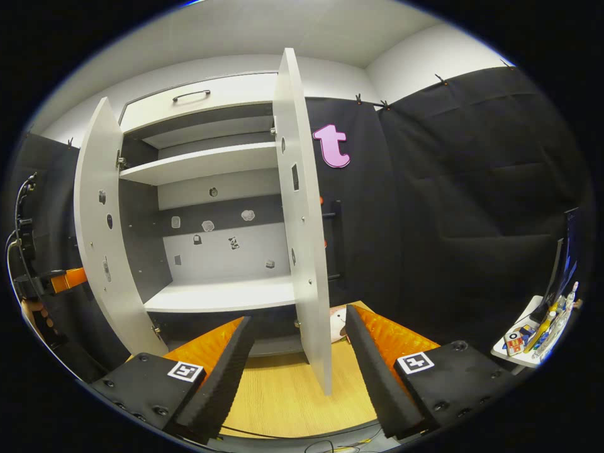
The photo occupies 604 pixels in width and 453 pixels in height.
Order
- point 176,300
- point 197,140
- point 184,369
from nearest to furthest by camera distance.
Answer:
point 184,369
point 176,300
point 197,140

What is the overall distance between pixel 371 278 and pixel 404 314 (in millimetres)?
418

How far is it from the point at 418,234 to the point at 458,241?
253 millimetres

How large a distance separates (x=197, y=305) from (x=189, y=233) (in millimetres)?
352

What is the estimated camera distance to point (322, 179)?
99.5cm

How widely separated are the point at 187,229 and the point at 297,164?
25.56 inches

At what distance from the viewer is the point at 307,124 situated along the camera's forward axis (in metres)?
0.23

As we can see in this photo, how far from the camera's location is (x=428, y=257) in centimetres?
96.6

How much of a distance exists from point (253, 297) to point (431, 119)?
128.9 centimetres

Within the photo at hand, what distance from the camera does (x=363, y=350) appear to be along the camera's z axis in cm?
8.9

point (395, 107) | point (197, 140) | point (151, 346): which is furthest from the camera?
point (395, 107)

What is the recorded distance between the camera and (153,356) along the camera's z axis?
60mm

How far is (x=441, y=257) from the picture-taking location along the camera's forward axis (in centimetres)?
88.9

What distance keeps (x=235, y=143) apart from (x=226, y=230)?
0.40 m

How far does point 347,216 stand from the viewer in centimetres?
103.6

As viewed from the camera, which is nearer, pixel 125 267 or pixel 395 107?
pixel 125 267

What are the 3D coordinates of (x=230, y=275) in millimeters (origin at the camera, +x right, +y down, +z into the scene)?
(-292, 229, 769)

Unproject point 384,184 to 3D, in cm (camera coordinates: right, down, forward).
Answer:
(47.6, -27.6, 107.9)

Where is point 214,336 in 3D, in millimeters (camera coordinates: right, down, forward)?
(-56, 80, 104)

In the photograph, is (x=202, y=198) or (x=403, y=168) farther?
(x=403, y=168)

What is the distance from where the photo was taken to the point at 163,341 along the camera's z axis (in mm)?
436

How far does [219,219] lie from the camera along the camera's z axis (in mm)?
743

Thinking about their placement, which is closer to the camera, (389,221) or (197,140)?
(197,140)
